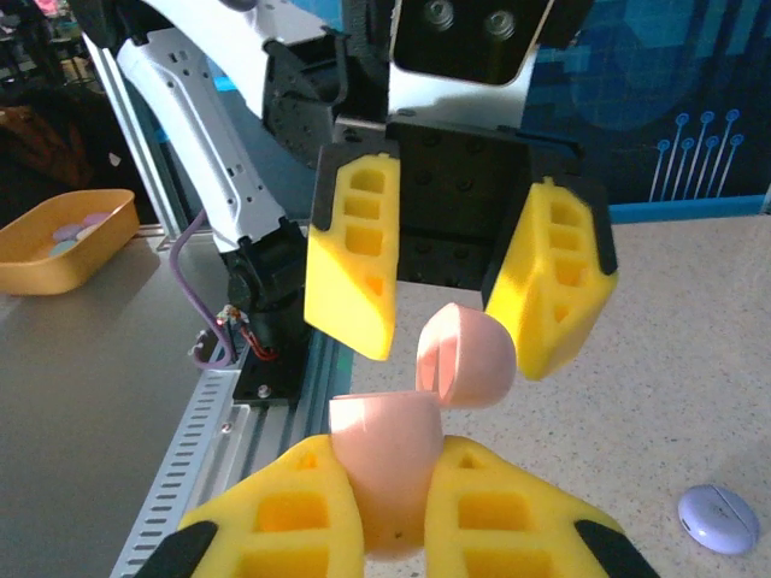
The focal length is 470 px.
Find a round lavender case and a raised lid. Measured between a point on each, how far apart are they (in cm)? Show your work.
Round lavender case: pixel (717, 518), depth ≈ 33.7 cm
Raised lid: pixel (468, 357), depth ≈ 9.7 cm
Gap across the image ≈ 26.7 cm
Depth gap = 33.7 - 9.7 = 24.0 cm
Straight-line distance = √(gap across the image² + depth gap²) = √(26.7² + 24.0²) = 35.9 cm
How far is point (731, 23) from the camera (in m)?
0.642
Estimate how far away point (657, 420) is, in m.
0.433
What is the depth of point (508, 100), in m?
0.177
